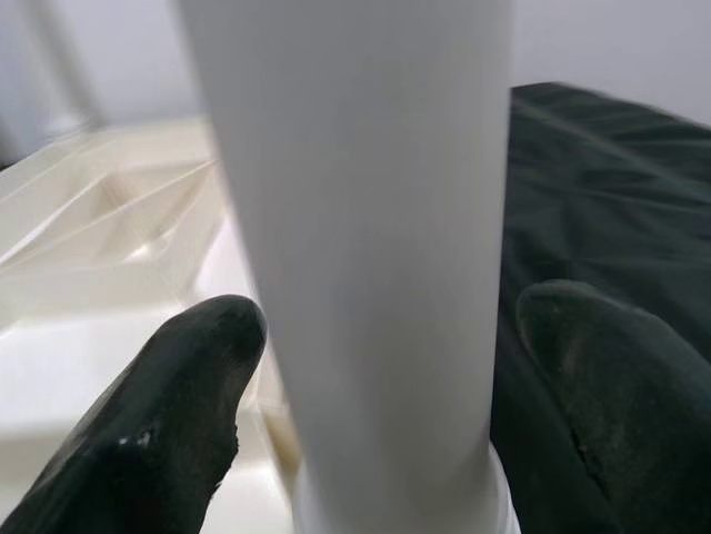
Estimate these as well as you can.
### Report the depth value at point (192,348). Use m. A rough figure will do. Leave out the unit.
0.07

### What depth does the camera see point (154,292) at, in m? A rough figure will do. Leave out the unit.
0.29

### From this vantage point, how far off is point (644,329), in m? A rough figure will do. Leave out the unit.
0.07

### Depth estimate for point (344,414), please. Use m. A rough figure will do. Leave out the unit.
0.08

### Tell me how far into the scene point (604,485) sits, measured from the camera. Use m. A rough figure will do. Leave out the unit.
0.07

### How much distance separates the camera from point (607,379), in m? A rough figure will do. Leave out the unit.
0.07

